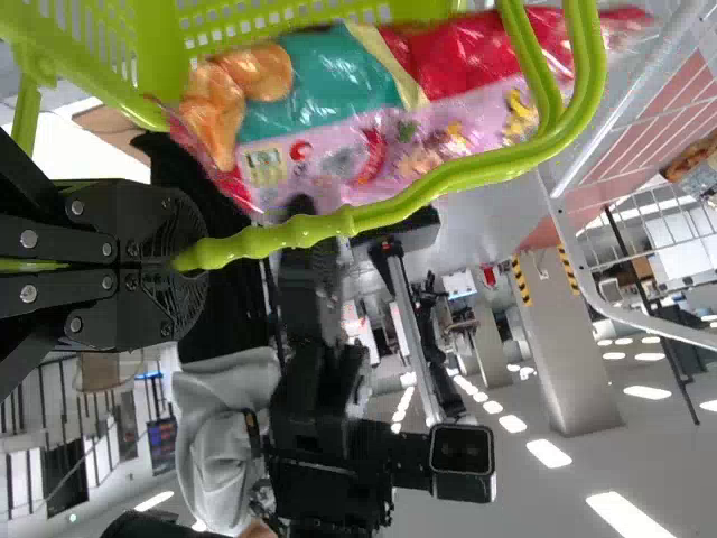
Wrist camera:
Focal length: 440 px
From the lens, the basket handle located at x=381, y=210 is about 19.7 cm away.
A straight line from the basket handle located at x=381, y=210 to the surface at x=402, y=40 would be 11.6 cm long.
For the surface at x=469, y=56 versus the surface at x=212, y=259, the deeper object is the surface at x=469, y=56.
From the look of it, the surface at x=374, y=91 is 24.8 cm from the camera.
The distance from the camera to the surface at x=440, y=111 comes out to 26.2 cm.
